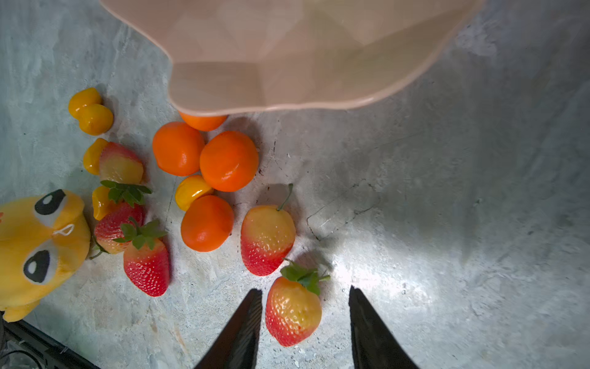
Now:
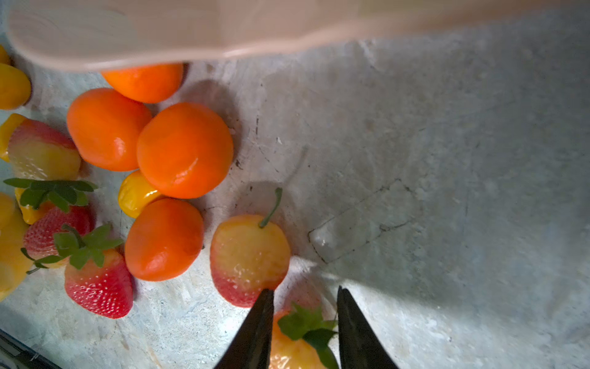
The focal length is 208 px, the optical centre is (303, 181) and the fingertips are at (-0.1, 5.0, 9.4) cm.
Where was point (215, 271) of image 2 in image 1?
[245, 239]
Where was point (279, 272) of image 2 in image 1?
[287, 241]
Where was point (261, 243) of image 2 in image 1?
[278, 221]
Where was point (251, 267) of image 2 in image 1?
[270, 236]
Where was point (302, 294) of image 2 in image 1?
[302, 266]
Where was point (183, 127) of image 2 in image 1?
[231, 144]
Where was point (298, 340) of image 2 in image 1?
[295, 282]
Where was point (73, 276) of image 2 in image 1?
[132, 255]
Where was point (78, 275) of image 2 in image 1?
[136, 255]
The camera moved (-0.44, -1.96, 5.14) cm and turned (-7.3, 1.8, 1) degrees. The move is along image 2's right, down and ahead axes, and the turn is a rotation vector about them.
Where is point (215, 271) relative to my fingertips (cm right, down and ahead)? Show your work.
Same point in image 1: (245, 239)
Lens distortion: small
With the camera's turn undone = (245, 239) rotated by (7.3, -1.8, -1) degrees = (240, 213)
Shift in y = 213 - 271 = -58 px
Pixels from centre = 213 - 181 = 32 px
Depth = (focal length * move down - pixels from centre * move ahead) / shift = (208 * (-1.96) - 32 * 5.14) / (-58) = (-407.68 - 164.48) / (-58) = -572.16 / (-58) = 9.9 cm
Right of the camera: about -4.2 cm
Down from the camera: about 4.0 cm
From the fingertips = (right, down, depth) - fingertips = (-4.2, 4.0, 9.9) - (-0.1, 5.0, 9.4) = (-4.1, -1.0, 0.5) cm
Between the fingers? maybe
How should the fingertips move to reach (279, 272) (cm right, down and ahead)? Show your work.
Same point in image 1: (287, 241)
Lens distortion: small
With the camera's turn undone = (287, 241) rotated by (7.3, -1.8, -1) degrees = (282, 214)
Shift in y = 214 - 272 = -58 px
Pixels from centre = 214 - 181 = 33 px
Depth = (focal length * move down - pixels from centre * move ahead) / shift = (208 * (-1.96) - 33 * 5.14) / (-58) = (-407.68 - 169.62) / (-58) = -577.3 / (-58) = 10.0 cm
Right of the camera: about -1.1 cm
Down from the camera: about 4.1 cm
From the fingertips = (right, down, depth) - fingertips = (-1.1, 4.1, 10.0) - (-0.1, 5.0, 9.4) = (-1.0, -0.9, 0.6) cm
Between the fingers? maybe
